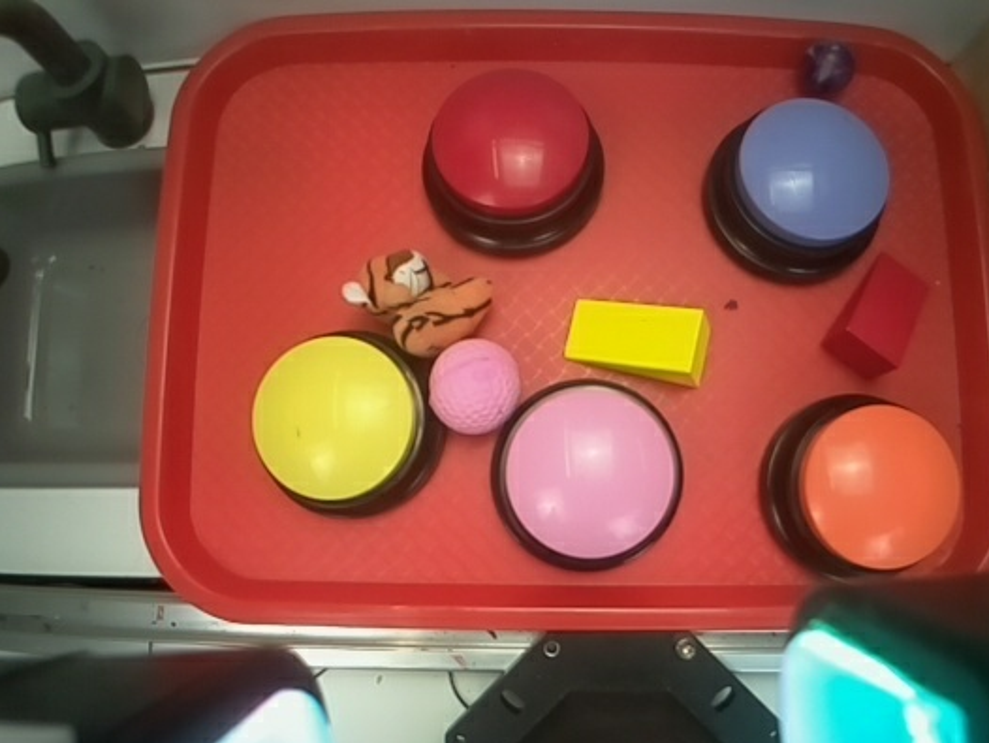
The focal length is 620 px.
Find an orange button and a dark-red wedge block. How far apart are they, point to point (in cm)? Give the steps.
Orange button: pixel (877, 486), depth ≈ 26.1 cm
Dark-red wedge block: pixel (877, 313), depth ≈ 28.4 cm
Gap in the image plane ≈ 8.1 cm
Depth gap = 28.4 - 26.1 = 2.3 cm
Straight-line distance = sqrt(gap in the image plane^2 + depth gap^2) = sqrt(8.1^2 + 2.3^2) = 8.4 cm
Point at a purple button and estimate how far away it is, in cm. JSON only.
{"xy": [805, 179], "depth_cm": 27.1}
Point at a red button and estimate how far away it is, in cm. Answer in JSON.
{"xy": [514, 153], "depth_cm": 27.5}
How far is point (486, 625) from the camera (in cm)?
28.1
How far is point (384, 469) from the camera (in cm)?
26.4
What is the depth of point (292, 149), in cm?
31.5
